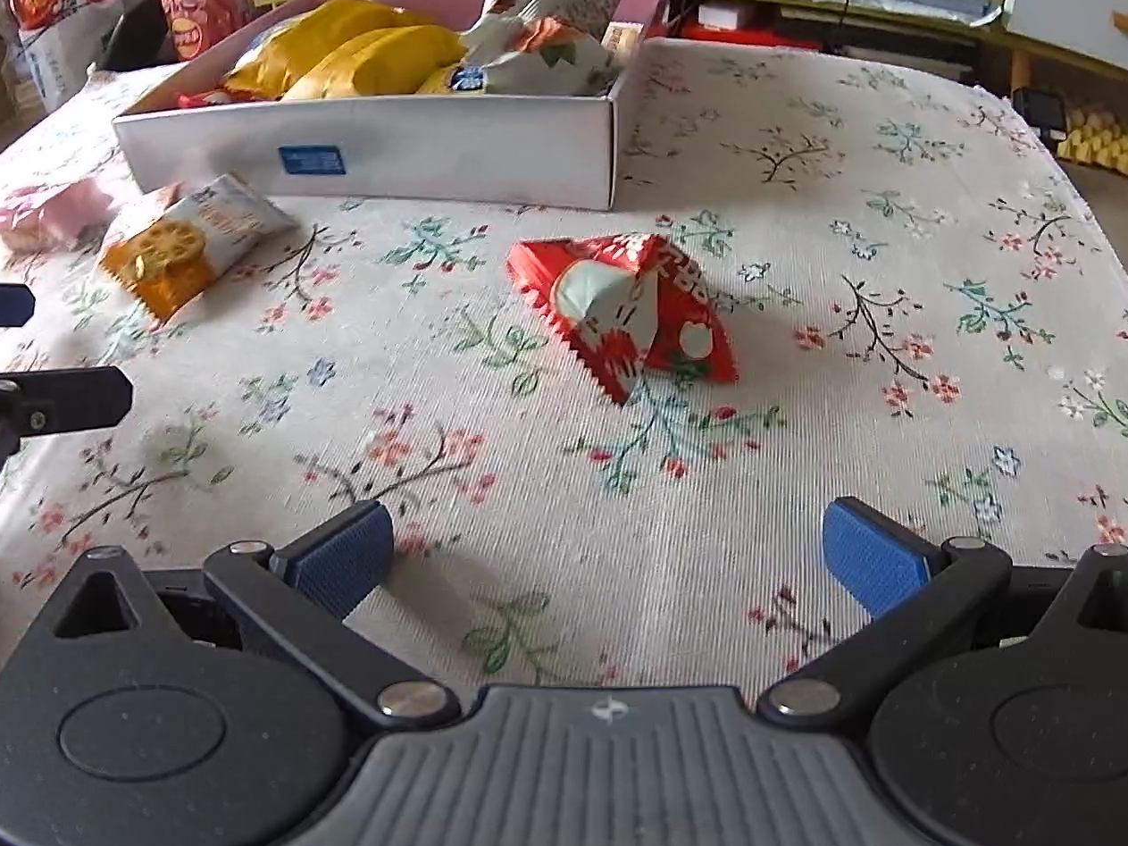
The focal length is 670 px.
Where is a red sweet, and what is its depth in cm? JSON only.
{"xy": [630, 301], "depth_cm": 16.6}
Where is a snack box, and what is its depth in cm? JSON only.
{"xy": [501, 147], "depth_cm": 23.2}
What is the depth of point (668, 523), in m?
0.15
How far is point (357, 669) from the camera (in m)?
0.06
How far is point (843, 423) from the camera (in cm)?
17.3
